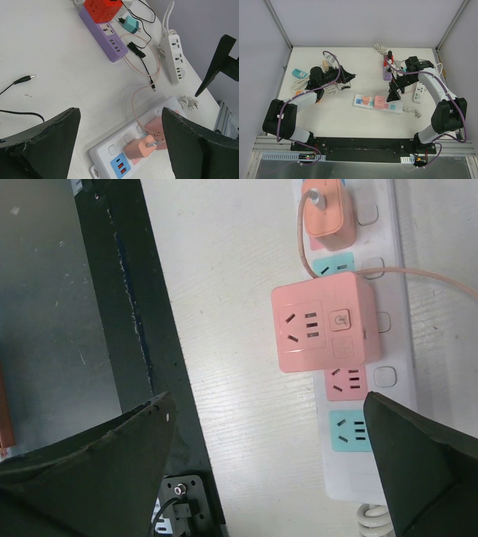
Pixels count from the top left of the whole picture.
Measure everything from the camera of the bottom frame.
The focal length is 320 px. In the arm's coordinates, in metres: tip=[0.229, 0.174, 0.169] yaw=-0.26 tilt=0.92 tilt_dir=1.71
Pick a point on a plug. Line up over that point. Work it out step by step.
Plug: at (328, 217)
Going straight down, the gripper lands at: (341, 375)
Gap right in the image ≈ 0.002 m
Gap up in the image ≈ 0.109 m
Image right, in the arm's axes = (cos(yaw), sin(yaw)) = (cos(-0.26), sin(-0.26)) = (0.966, -0.257)
Image up, in the arm's axes = (-sin(yaw), cos(yaw)) = (0.257, 0.966)
Move = gap right × image right + gap up × image up = 0.002 × (0.966, -0.257) + 0.109 × (0.257, 0.966) = (0.030, 0.105) m
Goal = tip + move = (0.229, 0.174) + (0.030, 0.105) = (0.259, 0.279) m
Distance to move = √(0.030² + 0.105²) = 0.109 m
Lined up before moving (within 0.02 m)? 0.109 ≥ 0.02, so no
